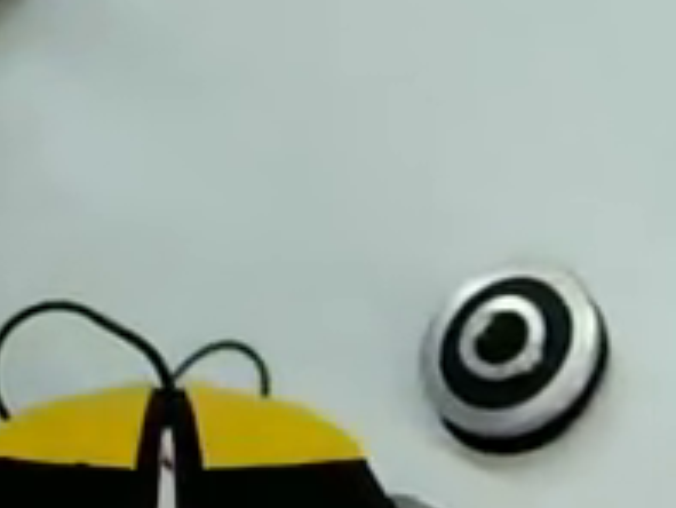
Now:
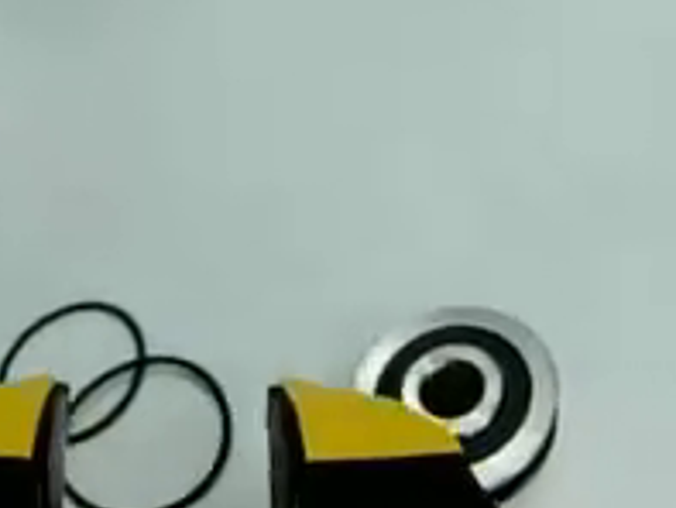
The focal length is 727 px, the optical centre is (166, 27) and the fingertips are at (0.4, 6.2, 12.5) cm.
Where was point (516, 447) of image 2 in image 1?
[564, 379]
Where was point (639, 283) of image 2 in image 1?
[664, 200]
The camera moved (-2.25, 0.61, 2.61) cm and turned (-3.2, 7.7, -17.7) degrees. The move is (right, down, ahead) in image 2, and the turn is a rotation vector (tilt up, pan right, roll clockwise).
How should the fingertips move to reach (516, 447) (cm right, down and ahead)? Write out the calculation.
Same point in image 1: (564, 379)
Lens distortion: too large to triangulate
Depth ~ 10.3 cm
Right of the camera ~ 6.2 cm
Down from the camera ~ 7.5 cm
Offset = (right, down, depth) - fingertips = (6.2, 7.5, 10.3) - (0.4, 6.2, 12.5) = (5.8, 1.3, -2.2) cm
Between the fingers? no
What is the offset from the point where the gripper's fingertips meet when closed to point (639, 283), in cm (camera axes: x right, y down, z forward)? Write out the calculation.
Same point in image 1: (664, 200)
Lens distortion: too large to triangulate
Depth ~ 13.3 cm
Right of the camera ~ 10.8 cm
Down from the camera ~ 5.8 cm
Offset = (right, down, depth) - fingertips = (10.8, 5.8, 13.3) - (0.4, 6.2, 12.5) = (10.4, -0.4, 0.8) cm
Between the fingers? no
